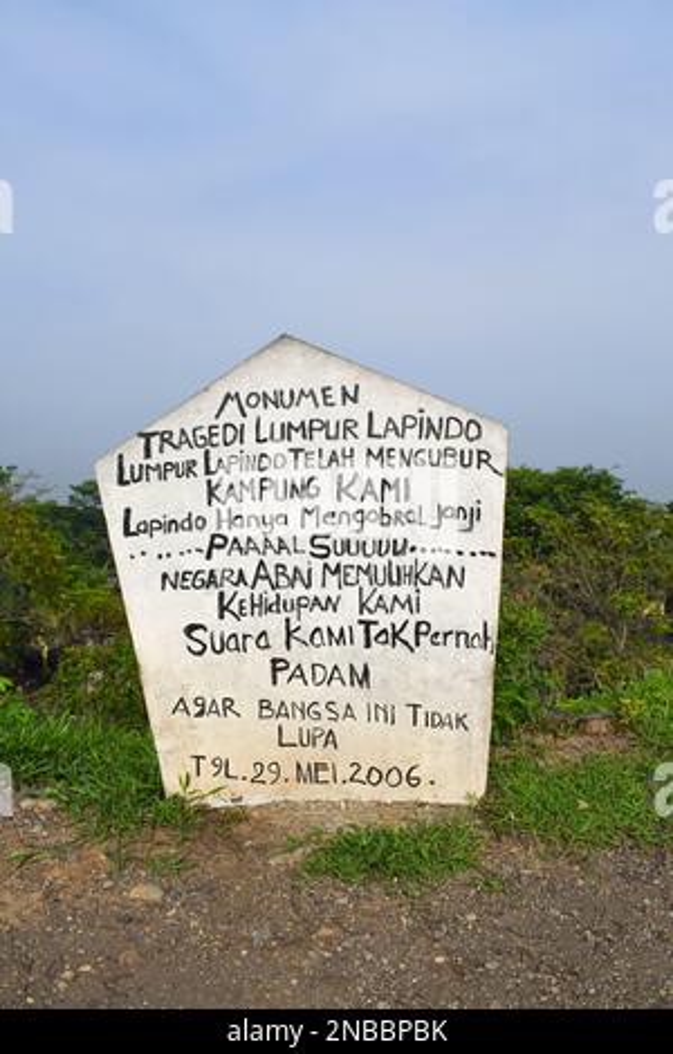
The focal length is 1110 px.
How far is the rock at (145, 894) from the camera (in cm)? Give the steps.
Edges: (128, 893), (163, 893)
Physical size ≈ 11.2 cm
Size in the image = 163 − 128 = 35 px
Distance from the camera = focal length × physical size ÷ size in the image = 1110 × 11.2 ÷ 35 = 355.2 cm
